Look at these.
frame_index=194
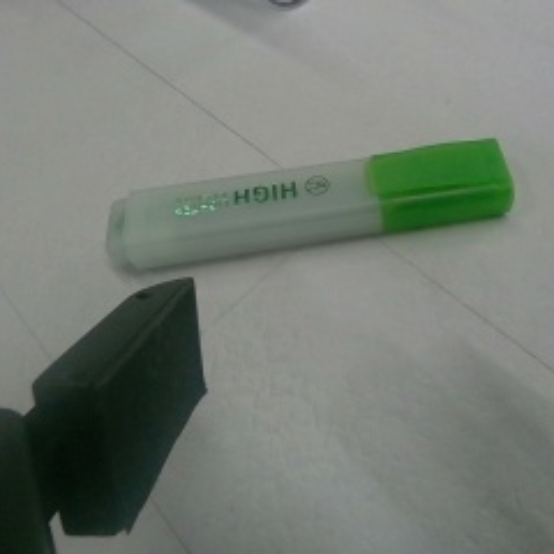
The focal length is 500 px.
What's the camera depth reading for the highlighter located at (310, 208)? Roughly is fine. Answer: about 0.15m
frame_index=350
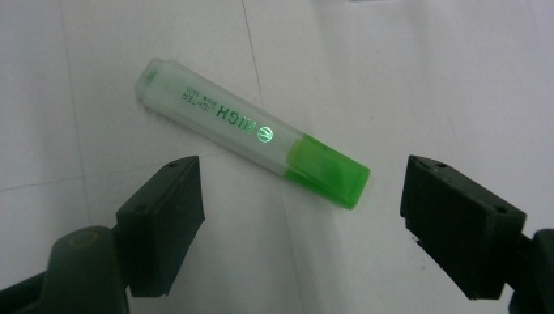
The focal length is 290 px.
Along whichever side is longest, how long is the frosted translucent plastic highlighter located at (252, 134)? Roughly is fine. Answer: about 0.12m
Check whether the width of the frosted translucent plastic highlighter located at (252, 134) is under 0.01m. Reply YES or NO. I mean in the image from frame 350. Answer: NO
